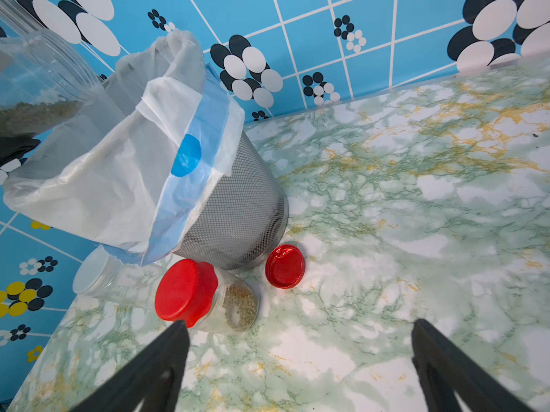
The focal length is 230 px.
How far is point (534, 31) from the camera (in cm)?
37.2
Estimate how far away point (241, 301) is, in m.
0.313
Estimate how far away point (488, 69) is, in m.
0.403
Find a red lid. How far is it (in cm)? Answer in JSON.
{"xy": [188, 284], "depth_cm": 26.2}
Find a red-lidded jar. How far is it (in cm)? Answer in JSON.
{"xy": [204, 296], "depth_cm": 26.3}
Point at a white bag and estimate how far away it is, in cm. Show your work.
Pixel: (117, 181)
Edges: (72, 233), (219, 80)
Apparent size = √((219 − 72)² + (233 − 80)²) = 212 px
Physical size ≈ 19.4 cm
Depth = focal length × physical size / apparent size = 230 × 19.4 / 212 = 21.0 cm
